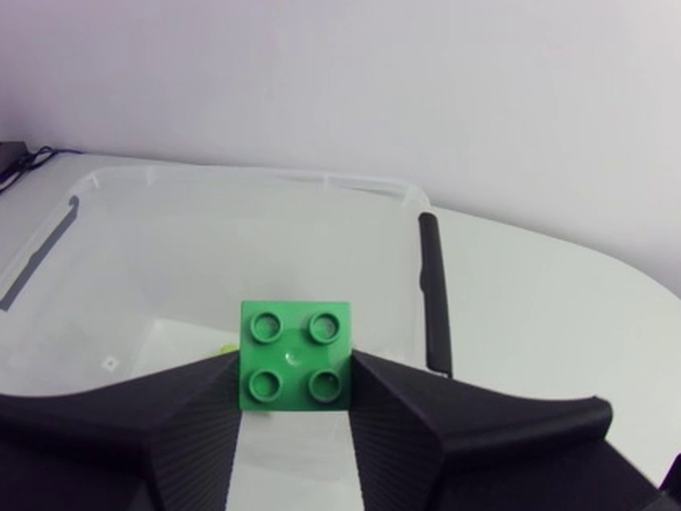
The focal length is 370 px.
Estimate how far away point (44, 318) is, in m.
0.23
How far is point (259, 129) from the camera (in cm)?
53.0
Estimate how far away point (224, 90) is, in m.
0.50
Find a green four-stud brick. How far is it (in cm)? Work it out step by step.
Location: (294, 354)
Opposite edges: (240, 355), (350, 355)
Size in the image = 350 − 240 = 110 px
Real size ≈ 3.0 cm
Depth = focal length × real size / size in the image = 370 × 3.0 / 110 = 10.1 cm
